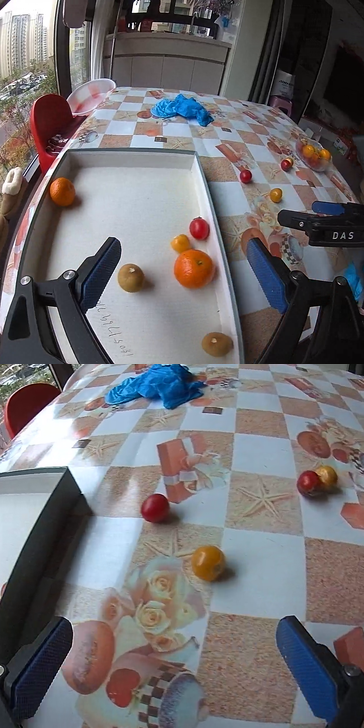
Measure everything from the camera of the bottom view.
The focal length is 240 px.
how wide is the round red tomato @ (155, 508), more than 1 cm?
Yep.

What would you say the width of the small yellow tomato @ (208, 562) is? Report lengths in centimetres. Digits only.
2.2

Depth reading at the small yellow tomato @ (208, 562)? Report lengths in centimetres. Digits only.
15.1

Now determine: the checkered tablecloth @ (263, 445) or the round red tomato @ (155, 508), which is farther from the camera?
checkered tablecloth

